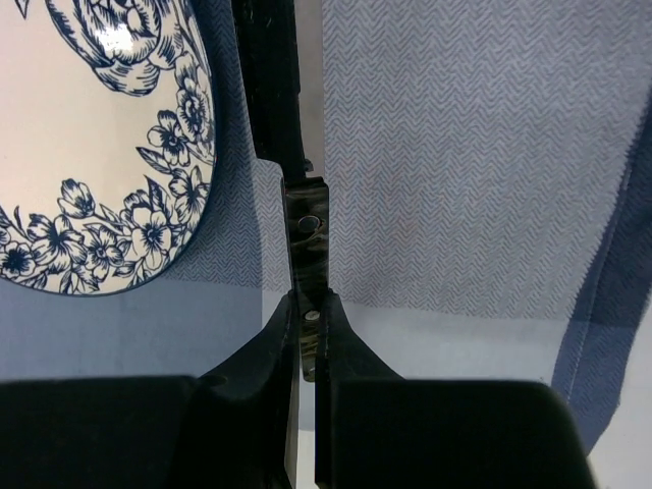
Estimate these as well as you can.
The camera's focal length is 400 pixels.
Q1. Is point (539,419) in front of point (346,130), as seen from the camera?
[a] No
[b] Yes
A1. [b]

Q2. Looking at this photo, is point (415,254) farther from the camera than point (465,137)?
[a] No
[b] Yes
A2. [b]

Q3. What's the range from the camera to point (67,66)?
[a] 17.8 centimeters
[b] 28.3 centimeters
A3. [a]

Q4. quick q: point (393,199) under 8 centimeters from the cam?
[a] No
[b] Yes
A4. [a]

Q5. Checking: how far is point (240,324) from point (465,137)?
[a] 8.6 centimeters
[b] 15.0 centimeters
[c] 5.0 centimeters
[d] 2.9 centimeters
A5. [b]

